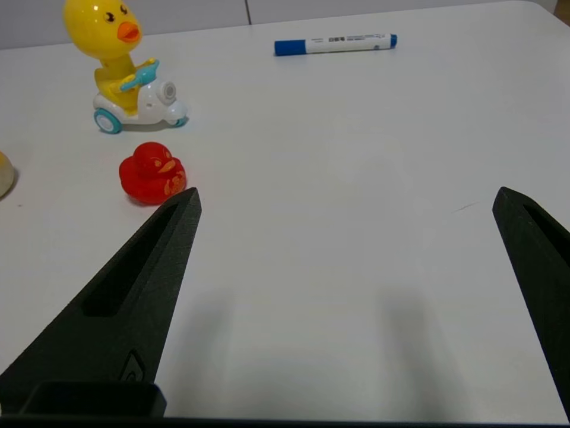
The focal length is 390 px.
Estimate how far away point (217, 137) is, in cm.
34.8
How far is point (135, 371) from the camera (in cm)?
7.5
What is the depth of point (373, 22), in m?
0.52
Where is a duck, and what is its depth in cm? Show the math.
Pixel: (152, 173)
Edge pixels: (131, 196), (172, 156)
Apparent size = sqrt((172 - 131)^2 + (196 - 156)^2) = 57 px
Actual size: about 4.2 cm
Distance from the camera = focal length * actual size / apparent size = 390 * 4.2 / 57 = 28.7 cm
